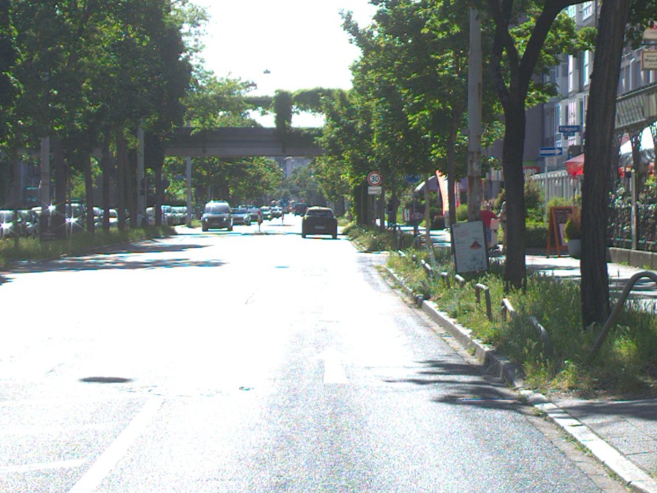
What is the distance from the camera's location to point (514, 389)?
710 inches

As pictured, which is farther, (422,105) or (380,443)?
(422,105)

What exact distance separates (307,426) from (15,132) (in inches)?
1573

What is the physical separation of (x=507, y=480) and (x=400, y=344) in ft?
40.5

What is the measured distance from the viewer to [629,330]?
20.0m

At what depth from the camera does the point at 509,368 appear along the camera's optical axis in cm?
1986

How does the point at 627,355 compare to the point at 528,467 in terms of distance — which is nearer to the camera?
the point at 528,467

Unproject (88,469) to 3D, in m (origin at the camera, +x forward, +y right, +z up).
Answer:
(11.92, -1.42, -1.31)

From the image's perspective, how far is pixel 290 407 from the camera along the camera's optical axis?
1586cm

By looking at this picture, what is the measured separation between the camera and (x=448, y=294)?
34043 mm

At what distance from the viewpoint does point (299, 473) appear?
1181 centimetres

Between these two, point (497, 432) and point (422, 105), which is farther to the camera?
point (422, 105)

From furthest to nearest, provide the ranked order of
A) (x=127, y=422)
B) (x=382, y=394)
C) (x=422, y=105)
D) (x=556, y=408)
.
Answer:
(x=422, y=105), (x=382, y=394), (x=556, y=408), (x=127, y=422)

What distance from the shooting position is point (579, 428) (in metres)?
14.5

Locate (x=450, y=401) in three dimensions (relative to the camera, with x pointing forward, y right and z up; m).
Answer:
(16.76, 1.02, -1.28)

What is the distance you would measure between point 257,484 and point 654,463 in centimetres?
253

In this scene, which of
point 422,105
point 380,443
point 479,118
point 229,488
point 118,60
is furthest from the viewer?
point 118,60

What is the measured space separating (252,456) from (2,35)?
41.8 m

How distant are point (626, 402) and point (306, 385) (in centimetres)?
310

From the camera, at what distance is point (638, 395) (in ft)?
55.0

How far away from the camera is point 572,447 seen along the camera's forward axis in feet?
44.4

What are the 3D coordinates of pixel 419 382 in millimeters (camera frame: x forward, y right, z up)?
(18690, 844, -1254)

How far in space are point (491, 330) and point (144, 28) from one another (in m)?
49.5
